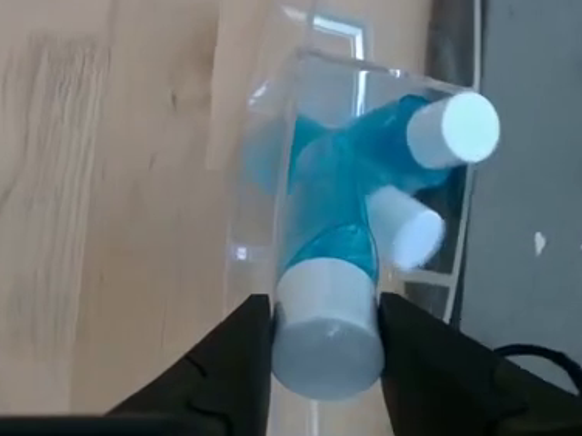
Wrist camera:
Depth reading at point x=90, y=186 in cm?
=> 20.7 cm
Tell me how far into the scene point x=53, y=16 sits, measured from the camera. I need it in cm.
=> 20.3 cm
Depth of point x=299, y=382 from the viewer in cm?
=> 9.6 cm
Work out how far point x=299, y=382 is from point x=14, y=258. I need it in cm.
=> 15.4 cm
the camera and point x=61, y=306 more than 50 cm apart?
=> no
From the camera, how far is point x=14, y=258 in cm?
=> 19.7 cm
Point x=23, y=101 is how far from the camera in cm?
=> 19.9 cm
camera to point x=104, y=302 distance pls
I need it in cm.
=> 20.8 cm
